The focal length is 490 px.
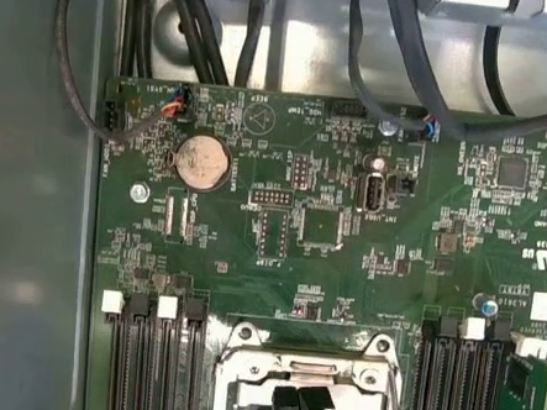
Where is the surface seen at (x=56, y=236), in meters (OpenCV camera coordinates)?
(-0.074, 0.011, 0.165)

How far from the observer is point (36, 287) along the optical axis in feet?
0.500

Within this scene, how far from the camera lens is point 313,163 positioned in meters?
0.196

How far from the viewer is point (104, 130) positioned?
0.172m

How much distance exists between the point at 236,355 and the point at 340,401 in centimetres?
4.6

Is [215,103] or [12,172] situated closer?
[12,172]

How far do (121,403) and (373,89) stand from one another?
0.545ft

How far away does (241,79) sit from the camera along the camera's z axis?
0.205 metres

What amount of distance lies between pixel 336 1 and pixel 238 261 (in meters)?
0.115

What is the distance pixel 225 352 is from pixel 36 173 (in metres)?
0.100

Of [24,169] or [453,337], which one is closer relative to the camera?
[24,169]

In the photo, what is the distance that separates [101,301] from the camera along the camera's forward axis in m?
0.194

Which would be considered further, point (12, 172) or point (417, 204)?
point (417, 204)

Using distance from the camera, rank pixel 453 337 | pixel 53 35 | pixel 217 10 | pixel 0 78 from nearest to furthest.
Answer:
pixel 0 78, pixel 53 35, pixel 453 337, pixel 217 10

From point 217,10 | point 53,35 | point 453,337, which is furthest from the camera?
point 217,10

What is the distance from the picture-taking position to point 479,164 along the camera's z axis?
0.198 metres

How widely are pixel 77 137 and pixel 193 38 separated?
63 mm

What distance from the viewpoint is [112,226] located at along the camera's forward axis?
0.640 ft

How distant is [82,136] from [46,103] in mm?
31

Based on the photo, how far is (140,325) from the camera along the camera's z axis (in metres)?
0.193

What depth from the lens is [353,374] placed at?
195 mm

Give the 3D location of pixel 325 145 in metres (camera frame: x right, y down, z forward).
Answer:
(0.021, -0.024, 0.196)

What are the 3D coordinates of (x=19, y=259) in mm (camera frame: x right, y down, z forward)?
(-74, 16, 140)
